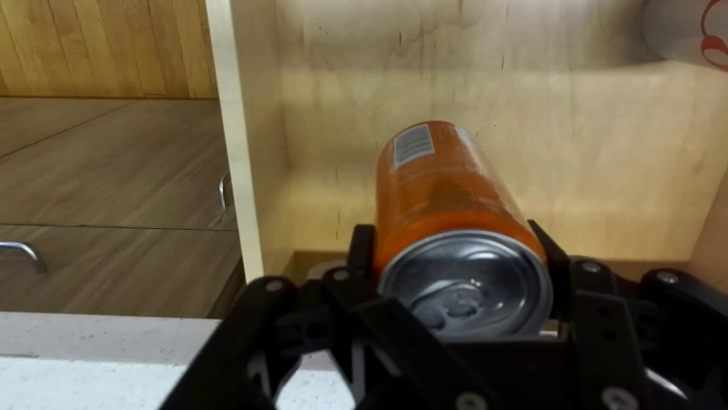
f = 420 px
Query: depth of the light-wood drawer at pixel (596,160)
Use a full sentence.
Result: The z-distance from the camera to the light-wood drawer at pixel (596,160) is 31.9 centimetres.
Query: So how far away from us is the spot at (187,65) in this picture? Use a full sentence.
Result: The range from the camera to the spot at (187,65) is 102.4 centimetres.
Query: Quick one: depth of the spot at (542,348)? Use a full sentence.
Result: The camera is separated from the spot at (542,348) by 9.5 centimetres.
Query: How far away from the viewer does the spot at (242,141) sit? Use a full sentence.
Result: From the lens, the spot at (242,141) is about 24.9 centimetres away.
Query: Find the depth of the spot at (693,19). Use a full sentence.
Result: In this image, the depth of the spot at (693,19) is roughly 23.1 centimetres.
Query: Tell me the distance from the viewpoint to the spot at (182,336). Use a full sentence.
Result: Measured from the camera, the spot at (182,336) is 24.3 centimetres away.
